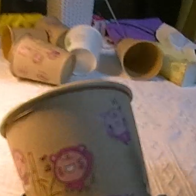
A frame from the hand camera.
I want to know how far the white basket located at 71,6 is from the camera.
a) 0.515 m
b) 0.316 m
a

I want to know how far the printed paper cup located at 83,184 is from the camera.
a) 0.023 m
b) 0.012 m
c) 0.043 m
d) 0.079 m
d

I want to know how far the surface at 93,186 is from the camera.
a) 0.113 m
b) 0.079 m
b

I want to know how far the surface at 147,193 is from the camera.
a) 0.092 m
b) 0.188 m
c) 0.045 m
a

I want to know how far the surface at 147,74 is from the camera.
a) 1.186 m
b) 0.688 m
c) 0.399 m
c

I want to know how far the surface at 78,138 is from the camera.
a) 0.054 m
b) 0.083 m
b

